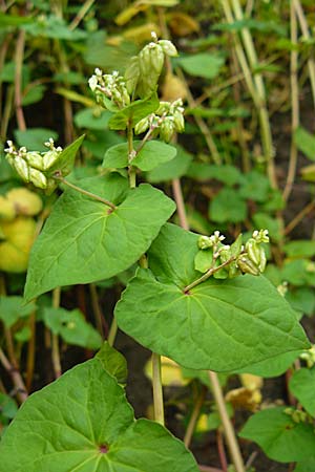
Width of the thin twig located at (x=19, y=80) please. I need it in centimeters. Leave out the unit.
0.3
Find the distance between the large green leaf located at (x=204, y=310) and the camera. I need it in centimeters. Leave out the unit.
26.5
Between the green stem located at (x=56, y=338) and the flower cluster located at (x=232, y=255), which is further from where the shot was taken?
green stem
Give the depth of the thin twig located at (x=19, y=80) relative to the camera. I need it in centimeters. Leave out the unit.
48.0
